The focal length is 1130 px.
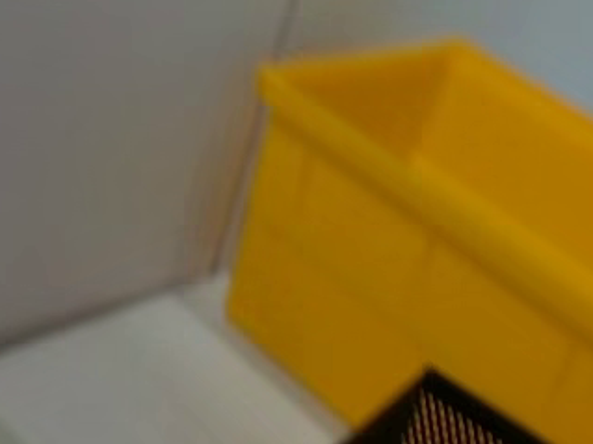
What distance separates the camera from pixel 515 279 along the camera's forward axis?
0.378 metres

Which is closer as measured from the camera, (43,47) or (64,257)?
(43,47)

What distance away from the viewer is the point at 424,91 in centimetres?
52.0

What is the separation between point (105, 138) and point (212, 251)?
4.48 inches

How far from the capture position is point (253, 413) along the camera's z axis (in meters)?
0.456

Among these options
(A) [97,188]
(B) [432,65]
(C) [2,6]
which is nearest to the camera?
(C) [2,6]

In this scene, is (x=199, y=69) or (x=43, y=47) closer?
(x=43, y=47)

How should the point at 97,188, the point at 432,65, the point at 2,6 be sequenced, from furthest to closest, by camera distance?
the point at 432,65
the point at 97,188
the point at 2,6

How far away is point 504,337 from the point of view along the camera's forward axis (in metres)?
0.392

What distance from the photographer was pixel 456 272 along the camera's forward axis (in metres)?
0.398

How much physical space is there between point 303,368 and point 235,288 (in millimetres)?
47

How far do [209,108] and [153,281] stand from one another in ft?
0.282

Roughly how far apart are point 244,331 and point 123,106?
0.123 meters

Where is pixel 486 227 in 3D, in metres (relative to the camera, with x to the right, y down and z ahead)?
(0.064, 0.002, 0.383)

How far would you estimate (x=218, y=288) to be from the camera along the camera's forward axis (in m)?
0.521

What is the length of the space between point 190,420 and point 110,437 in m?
0.034

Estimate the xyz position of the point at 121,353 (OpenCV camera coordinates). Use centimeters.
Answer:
(-7.1, 5.4, 46.3)

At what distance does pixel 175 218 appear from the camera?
48.4cm

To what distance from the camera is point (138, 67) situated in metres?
0.414

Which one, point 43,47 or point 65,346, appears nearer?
point 43,47

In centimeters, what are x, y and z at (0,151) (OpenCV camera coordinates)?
(-10.1, -2.4, 38.7)

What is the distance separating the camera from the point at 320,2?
475 millimetres
